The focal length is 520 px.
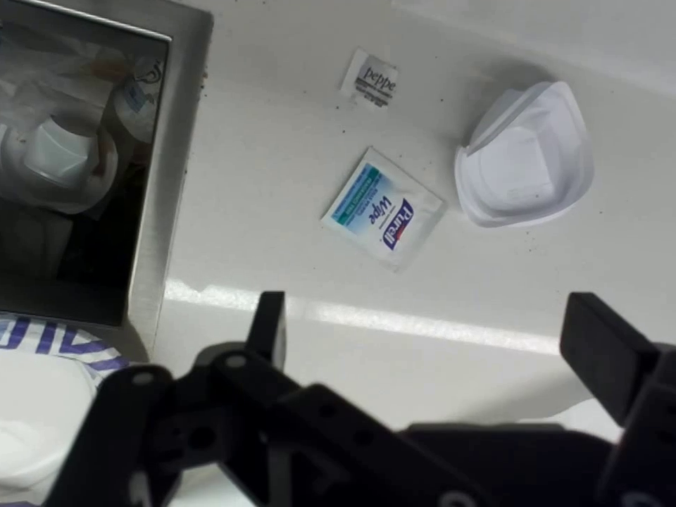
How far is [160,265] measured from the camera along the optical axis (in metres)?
0.276

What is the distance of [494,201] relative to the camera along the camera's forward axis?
306mm

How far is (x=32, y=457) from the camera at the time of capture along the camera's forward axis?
271 mm

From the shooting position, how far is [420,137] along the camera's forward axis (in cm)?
30.0

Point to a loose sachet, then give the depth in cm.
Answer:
(386, 209), 30.3 cm

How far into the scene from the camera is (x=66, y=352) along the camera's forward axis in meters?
0.237

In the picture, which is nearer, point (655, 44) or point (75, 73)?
point (655, 44)

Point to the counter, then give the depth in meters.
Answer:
[267,140], 0.279 meters

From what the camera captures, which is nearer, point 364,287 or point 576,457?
point 576,457

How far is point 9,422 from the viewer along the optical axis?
0.871ft

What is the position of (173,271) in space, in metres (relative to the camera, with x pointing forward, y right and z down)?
(0.280, -0.090, 0.010)

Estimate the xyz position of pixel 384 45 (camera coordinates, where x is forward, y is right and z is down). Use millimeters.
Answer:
(285, 25, -114)

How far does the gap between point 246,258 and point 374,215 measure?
7.7 centimetres

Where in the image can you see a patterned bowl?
(47, 337)

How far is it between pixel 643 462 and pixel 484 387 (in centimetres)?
27.7

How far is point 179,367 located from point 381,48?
0.211 metres

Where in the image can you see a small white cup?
(522, 162)

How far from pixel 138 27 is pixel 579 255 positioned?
29.3 centimetres

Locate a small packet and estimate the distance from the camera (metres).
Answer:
(370, 82), 0.287 metres

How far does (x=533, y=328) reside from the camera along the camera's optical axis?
1.125 ft

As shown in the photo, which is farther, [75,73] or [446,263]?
[75,73]

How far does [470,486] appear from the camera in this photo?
0.072 meters
